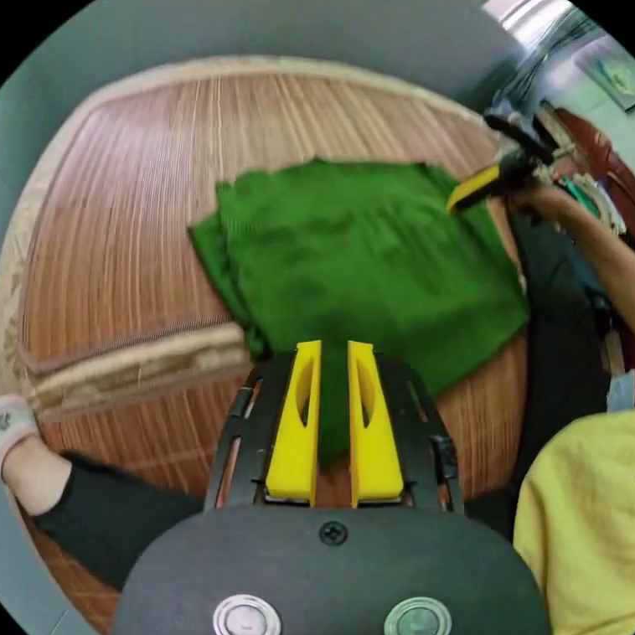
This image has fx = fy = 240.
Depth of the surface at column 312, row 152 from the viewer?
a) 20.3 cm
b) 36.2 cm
b
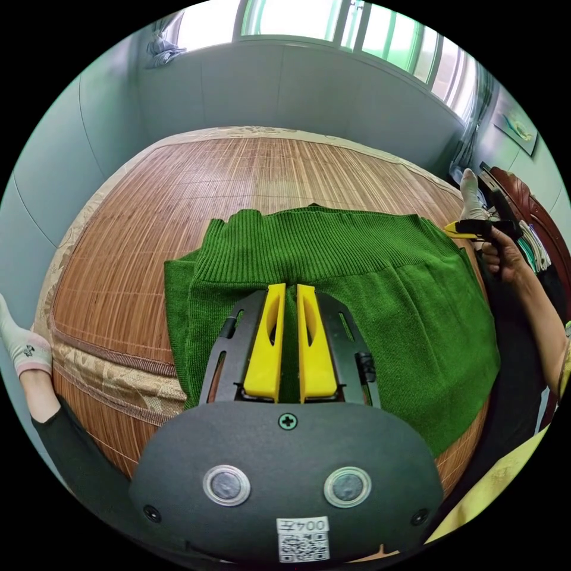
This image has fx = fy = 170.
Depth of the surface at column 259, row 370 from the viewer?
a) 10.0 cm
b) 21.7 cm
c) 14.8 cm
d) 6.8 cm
d
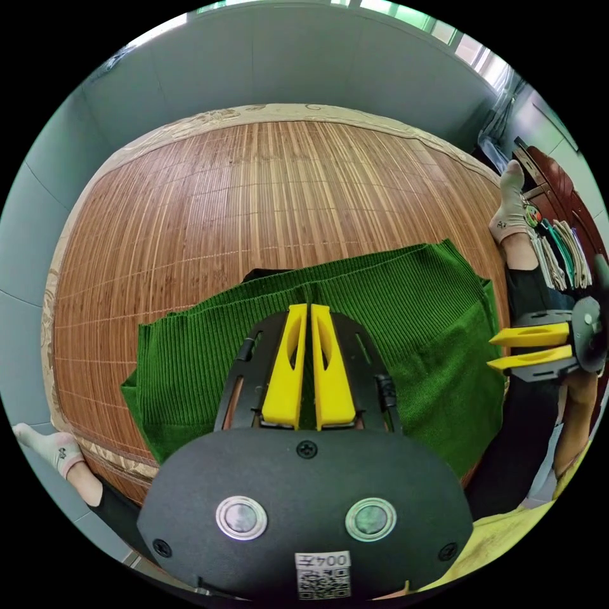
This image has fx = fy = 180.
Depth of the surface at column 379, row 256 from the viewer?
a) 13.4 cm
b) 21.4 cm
b
